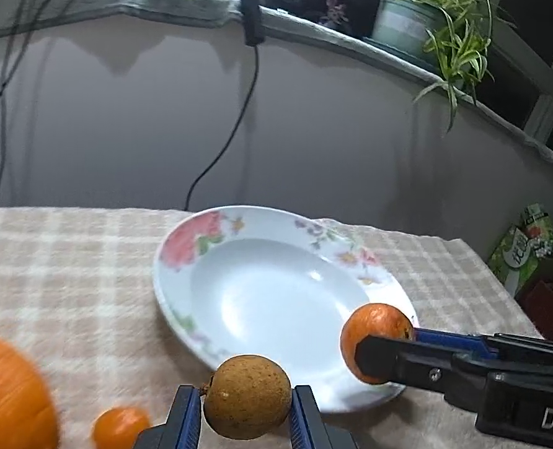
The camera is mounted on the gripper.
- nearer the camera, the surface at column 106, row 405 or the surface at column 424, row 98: the surface at column 106, row 405
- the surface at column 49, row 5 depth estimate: 301 millimeters
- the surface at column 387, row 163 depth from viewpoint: 583 millimeters
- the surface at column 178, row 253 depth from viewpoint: 236 millimeters
